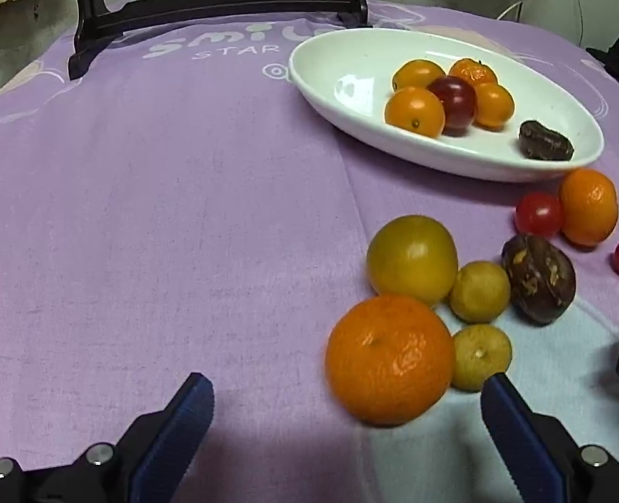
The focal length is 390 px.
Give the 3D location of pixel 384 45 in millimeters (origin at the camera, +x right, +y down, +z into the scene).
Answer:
(69, -205, 337)

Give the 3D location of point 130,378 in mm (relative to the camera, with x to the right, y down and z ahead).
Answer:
(-71, 48, 133)

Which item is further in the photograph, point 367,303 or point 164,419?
point 367,303

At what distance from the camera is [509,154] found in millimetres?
236

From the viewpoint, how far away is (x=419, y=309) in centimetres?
12.2

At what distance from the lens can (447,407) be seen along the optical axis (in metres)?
0.129

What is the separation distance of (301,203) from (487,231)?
0.332 feet

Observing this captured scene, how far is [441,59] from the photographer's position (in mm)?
340

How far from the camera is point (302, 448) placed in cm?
11.9

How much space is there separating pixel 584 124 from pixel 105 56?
0.521 m

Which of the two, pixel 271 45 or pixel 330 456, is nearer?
pixel 330 456

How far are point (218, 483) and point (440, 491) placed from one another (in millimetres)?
76

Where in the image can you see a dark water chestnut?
(538,278)

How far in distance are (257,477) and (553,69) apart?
52.3 cm

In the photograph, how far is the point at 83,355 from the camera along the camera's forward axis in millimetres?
137

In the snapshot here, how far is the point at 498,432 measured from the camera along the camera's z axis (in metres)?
0.091

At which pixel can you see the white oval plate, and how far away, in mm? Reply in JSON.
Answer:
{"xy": [346, 62], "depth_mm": 313}

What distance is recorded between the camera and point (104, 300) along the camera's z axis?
6.12 inches

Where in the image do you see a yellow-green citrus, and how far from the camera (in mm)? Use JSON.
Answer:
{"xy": [411, 258], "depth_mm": 141}

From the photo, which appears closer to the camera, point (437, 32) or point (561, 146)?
point (561, 146)
